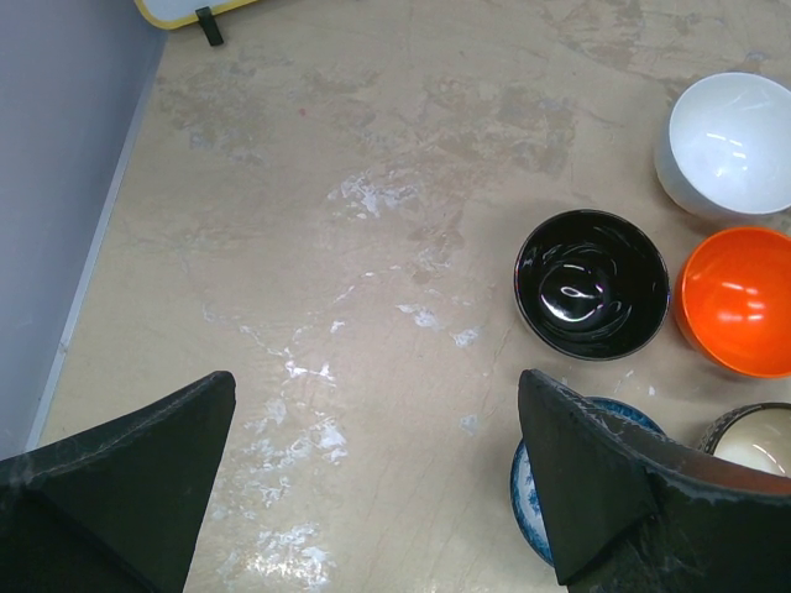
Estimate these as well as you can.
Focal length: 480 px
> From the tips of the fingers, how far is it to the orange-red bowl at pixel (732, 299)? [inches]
Roughly 14.0 in.
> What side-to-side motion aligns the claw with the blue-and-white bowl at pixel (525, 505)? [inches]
Right: 3.8 in.
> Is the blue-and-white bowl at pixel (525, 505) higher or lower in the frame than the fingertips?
Lower.
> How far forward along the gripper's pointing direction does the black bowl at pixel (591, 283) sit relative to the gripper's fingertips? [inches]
Roughly 7.3 in.
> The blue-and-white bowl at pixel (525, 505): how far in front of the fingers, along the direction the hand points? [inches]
Roughly 1.5 in.
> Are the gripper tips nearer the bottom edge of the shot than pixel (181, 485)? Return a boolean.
False.
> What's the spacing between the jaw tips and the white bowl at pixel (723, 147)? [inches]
Roughly 16.0 in.
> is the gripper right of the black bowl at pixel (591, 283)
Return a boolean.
False
